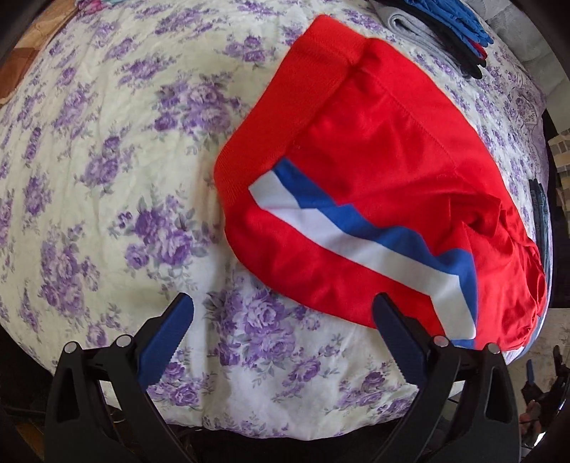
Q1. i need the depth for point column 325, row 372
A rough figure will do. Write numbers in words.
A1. Twelve centimetres.

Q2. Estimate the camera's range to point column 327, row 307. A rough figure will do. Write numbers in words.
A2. Twelve centimetres.

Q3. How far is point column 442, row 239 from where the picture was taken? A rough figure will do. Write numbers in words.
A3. Twelve centimetres.

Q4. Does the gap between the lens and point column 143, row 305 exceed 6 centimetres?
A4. Yep.

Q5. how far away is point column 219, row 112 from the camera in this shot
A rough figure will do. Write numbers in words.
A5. Thirteen centimetres.

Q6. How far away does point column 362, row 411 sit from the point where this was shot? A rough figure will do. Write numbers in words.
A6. Twelve centimetres.

